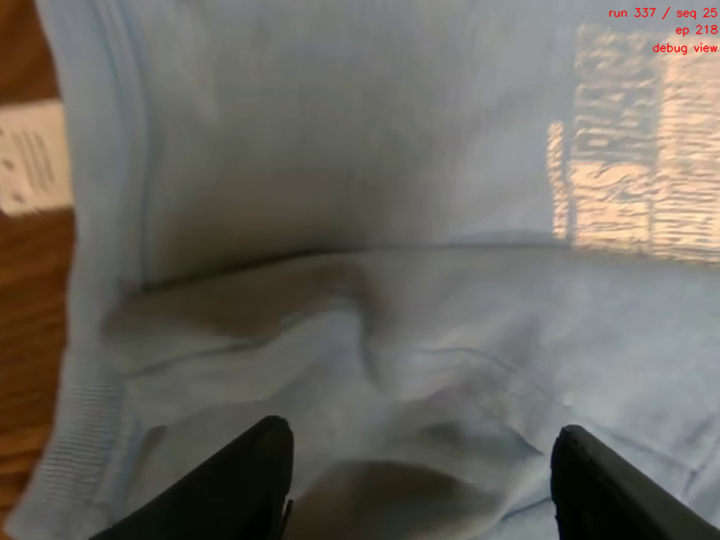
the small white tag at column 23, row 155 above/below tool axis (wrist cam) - 4.4 cm up
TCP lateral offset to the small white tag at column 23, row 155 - 10.5 cm left
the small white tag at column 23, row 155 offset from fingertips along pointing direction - 5.6 cm
